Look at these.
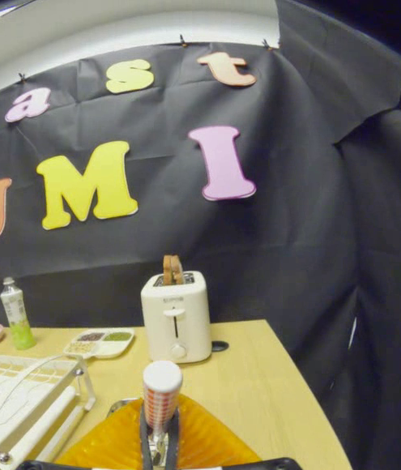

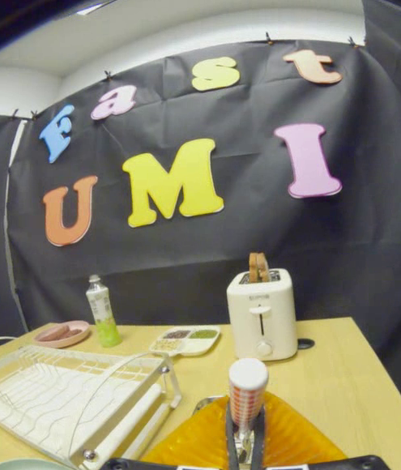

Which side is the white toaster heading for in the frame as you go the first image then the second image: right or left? right
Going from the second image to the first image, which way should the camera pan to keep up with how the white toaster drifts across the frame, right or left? left
